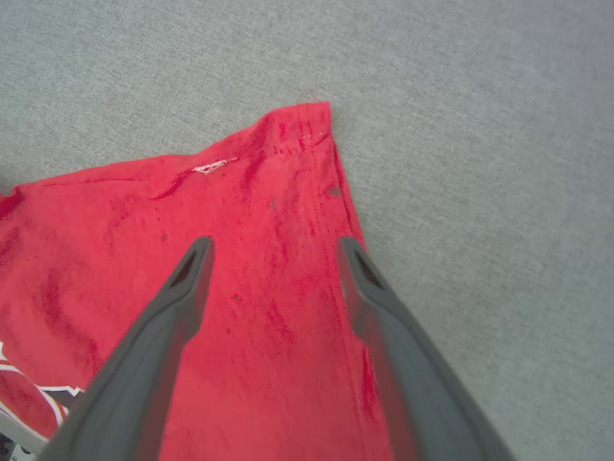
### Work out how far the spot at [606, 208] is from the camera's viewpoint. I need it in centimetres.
Depth: 20.7 centimetres.

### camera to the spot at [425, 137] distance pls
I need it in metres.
I'd say 0.204 metres.

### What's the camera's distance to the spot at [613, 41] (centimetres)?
22.0 centimetres, roughly.

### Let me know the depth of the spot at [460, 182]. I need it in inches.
That's 8.0 inches.

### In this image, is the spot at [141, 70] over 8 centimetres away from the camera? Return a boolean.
True

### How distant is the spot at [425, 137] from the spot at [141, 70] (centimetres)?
Looks like 19.2 centimetres.

